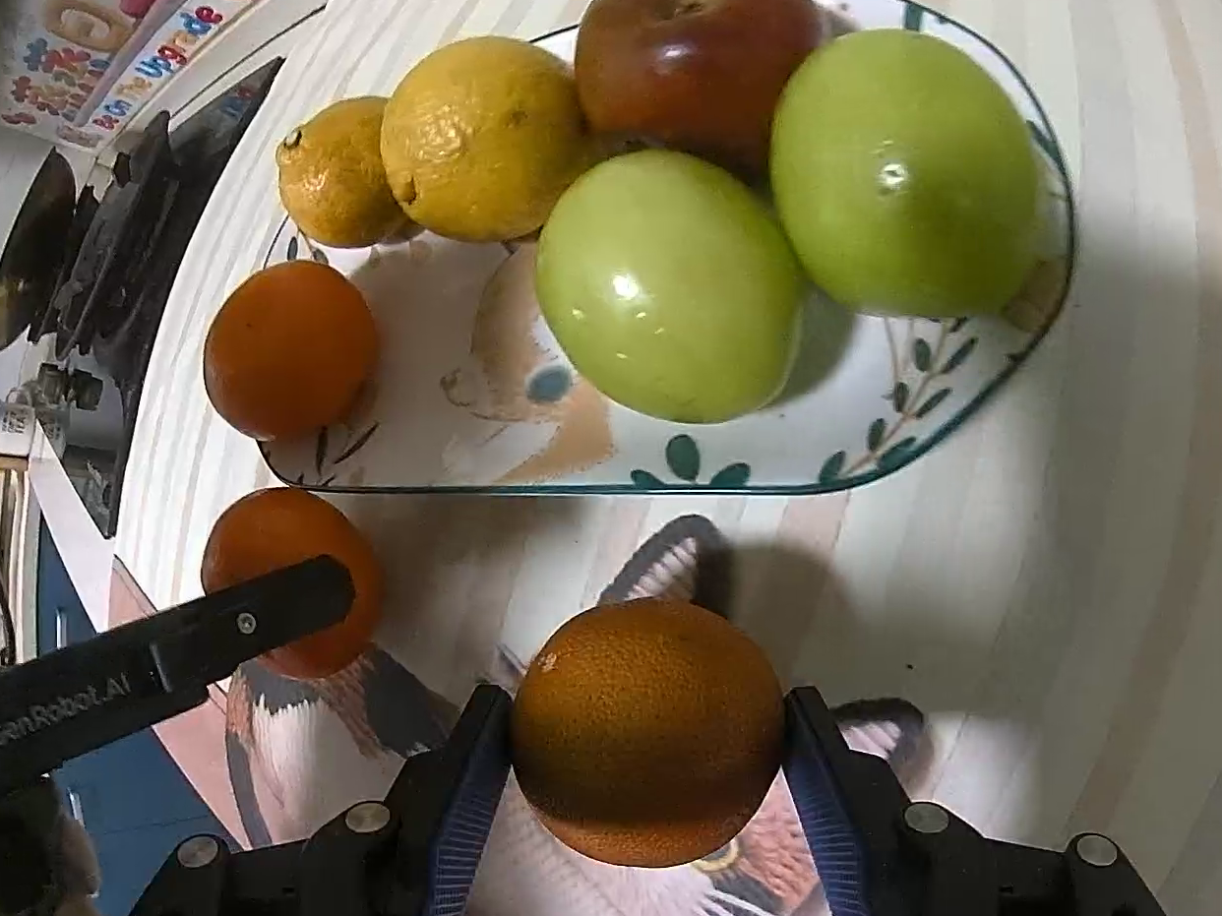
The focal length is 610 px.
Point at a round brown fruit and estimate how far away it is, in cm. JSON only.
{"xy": [650, 711], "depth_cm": 9.6}
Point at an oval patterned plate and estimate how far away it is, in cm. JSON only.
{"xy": [476, 400], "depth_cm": 17.2}
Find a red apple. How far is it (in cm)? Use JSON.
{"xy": [689, 45], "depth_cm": 9.5}
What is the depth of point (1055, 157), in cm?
9.1
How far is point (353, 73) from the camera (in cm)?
24.6
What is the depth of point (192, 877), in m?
0.05
